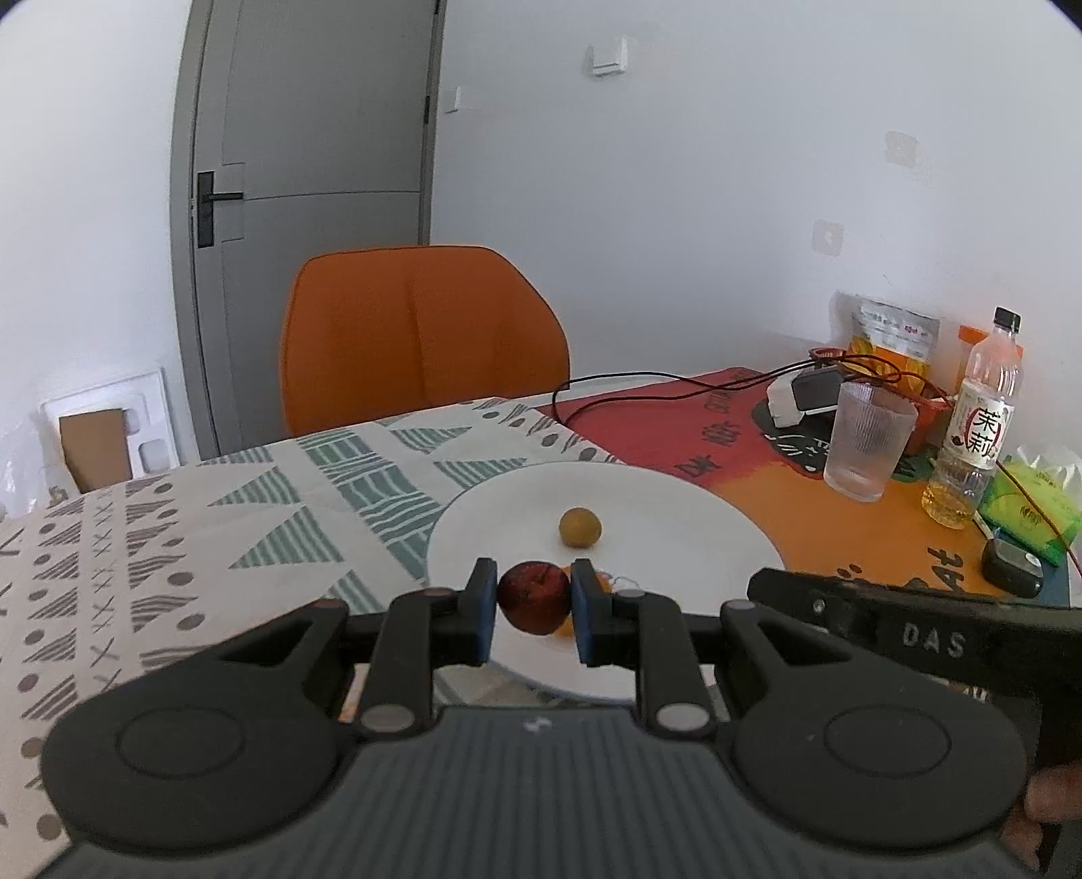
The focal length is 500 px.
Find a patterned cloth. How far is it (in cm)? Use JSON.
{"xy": [122, 581], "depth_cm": 24.3}
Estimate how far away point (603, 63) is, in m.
0.854
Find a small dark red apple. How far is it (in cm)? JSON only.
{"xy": [535, 590], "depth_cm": 12.6}
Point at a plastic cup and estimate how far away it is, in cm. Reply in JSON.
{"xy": [873, 419], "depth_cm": 38.9}
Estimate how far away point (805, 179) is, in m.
0.644
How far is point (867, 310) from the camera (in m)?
0.607
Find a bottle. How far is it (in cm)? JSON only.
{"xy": [959, 480], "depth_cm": 36.9}
